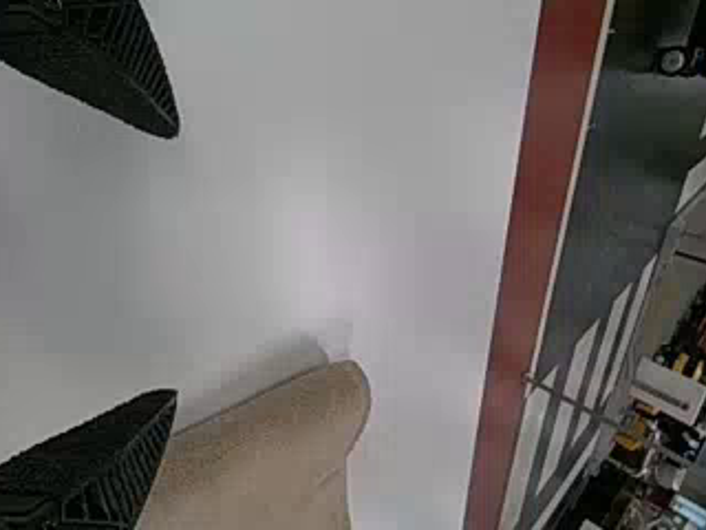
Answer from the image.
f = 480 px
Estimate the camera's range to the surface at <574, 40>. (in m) 2.315 meters.
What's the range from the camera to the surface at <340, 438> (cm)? 38.3 centimeters.
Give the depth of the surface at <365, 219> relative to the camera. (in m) 0.361 meters.
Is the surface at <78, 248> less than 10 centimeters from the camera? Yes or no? No.
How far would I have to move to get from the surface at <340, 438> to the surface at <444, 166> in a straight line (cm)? 24.2 centimeters.
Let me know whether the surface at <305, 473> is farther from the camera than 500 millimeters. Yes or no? No.
